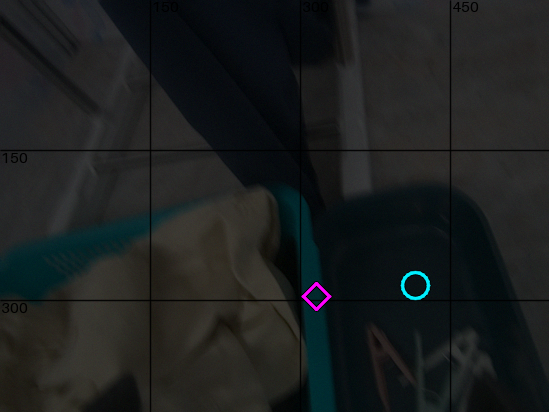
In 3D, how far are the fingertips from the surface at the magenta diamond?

17.2 cm

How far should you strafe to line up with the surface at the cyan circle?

10.3 cm right

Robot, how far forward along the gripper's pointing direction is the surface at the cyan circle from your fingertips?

21.4 cm

